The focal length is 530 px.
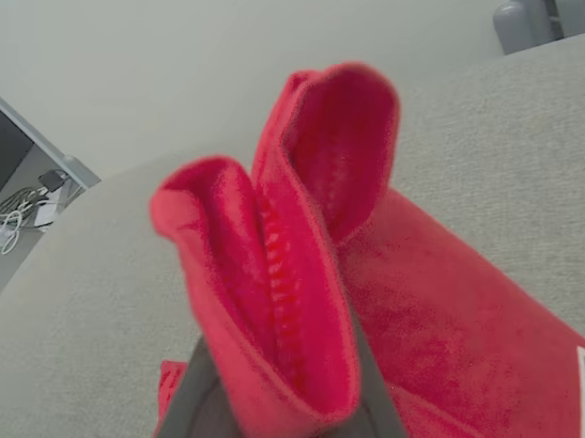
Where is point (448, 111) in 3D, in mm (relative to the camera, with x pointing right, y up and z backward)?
(108, 75, -373)

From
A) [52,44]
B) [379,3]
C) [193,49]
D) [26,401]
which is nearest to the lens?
[26,401]

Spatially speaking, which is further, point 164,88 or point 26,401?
point 164,88

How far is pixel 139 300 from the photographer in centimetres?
41.0

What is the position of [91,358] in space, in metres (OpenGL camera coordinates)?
(-0.153, -0.106, -0.395)

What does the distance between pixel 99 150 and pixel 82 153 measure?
2.37 inches

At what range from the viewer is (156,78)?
934 millimetres

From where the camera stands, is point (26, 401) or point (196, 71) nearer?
point (26, 401)

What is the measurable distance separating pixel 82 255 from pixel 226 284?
493mm

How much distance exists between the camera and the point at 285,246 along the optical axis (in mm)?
84

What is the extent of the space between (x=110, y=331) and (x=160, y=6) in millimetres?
584

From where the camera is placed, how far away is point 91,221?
58.9cm

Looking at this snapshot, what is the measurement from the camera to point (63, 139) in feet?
3.822

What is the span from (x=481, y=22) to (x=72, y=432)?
2.136 ft

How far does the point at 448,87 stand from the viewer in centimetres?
39.9

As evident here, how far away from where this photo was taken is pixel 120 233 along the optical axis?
1.701 ft

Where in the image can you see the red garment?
(477, 358)

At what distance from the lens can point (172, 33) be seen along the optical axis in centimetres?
84.4
